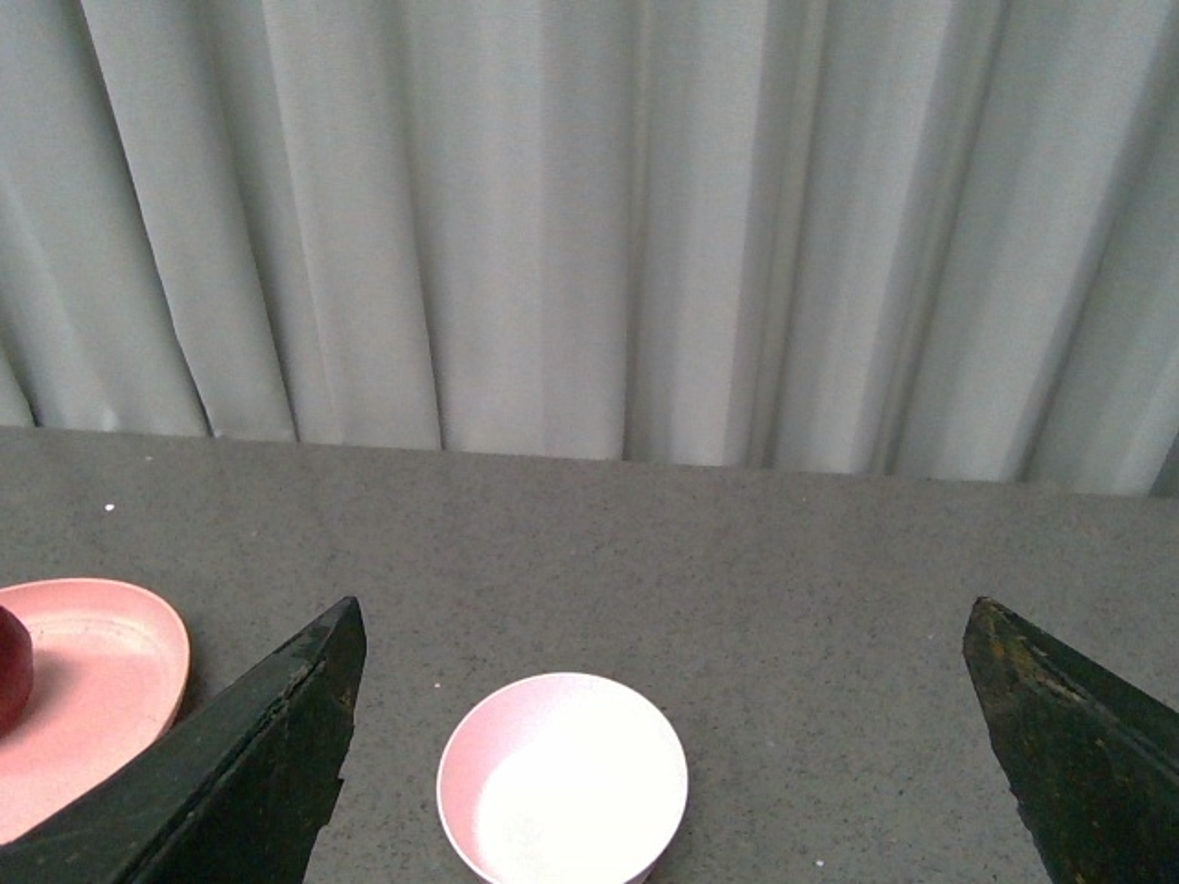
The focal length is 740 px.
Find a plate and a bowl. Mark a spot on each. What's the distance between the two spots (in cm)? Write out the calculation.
Plate: at (102, 682), depth ≈ 45.6 cm
Bowl: at (562, 778), depth ≈ 40.8 cm
Difference across the image ≈ 29.4 cm
Depth difference = 45.6 − 40.8 = 4.8 cm
Straight-line distance = √(difference across the image² + depth difference²) = √(29.4² + 4.8²) = 29.8 cm
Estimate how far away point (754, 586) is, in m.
0.545
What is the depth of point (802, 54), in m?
0.537
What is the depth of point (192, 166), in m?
0.566
